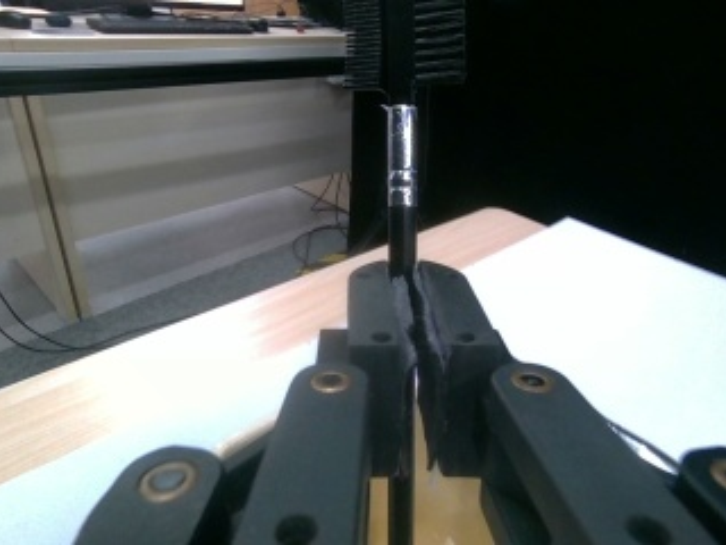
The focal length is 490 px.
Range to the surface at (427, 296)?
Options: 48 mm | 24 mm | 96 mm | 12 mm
96 mm
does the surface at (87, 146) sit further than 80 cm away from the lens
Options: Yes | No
Yes
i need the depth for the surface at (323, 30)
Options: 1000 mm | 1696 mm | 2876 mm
1696 mm
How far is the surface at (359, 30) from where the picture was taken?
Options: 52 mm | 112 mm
112 mm
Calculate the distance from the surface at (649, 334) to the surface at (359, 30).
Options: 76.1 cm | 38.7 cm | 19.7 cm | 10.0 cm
38.7 cm
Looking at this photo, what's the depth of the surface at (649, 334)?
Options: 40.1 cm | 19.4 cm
40.1 cm
